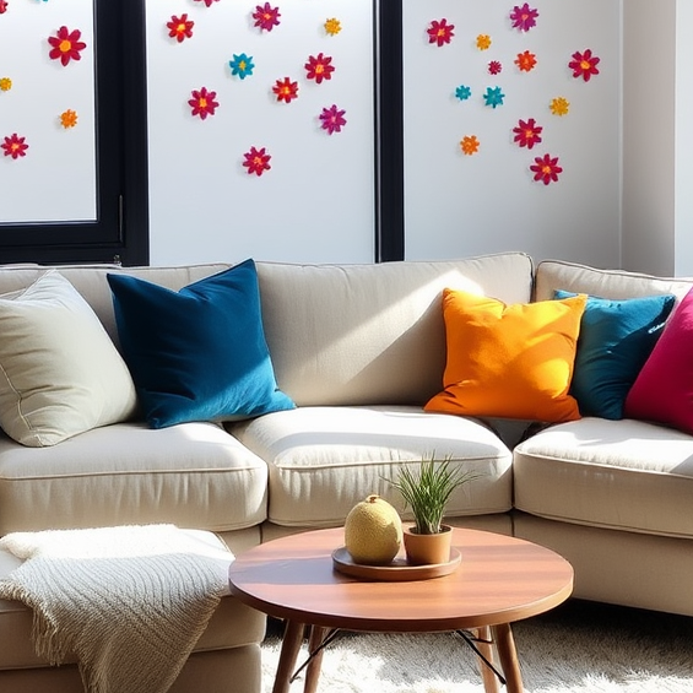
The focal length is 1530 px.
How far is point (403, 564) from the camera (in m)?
2.961
